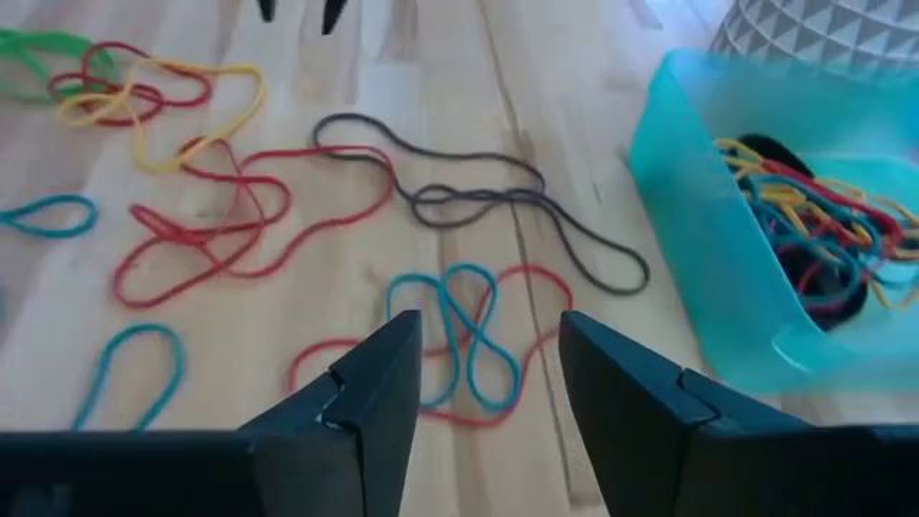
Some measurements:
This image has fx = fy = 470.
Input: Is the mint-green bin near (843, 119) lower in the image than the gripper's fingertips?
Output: no
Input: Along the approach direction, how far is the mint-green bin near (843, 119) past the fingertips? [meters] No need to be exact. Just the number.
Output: 0.23
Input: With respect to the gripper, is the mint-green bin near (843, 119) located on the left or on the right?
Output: right
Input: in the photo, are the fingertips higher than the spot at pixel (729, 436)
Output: yes
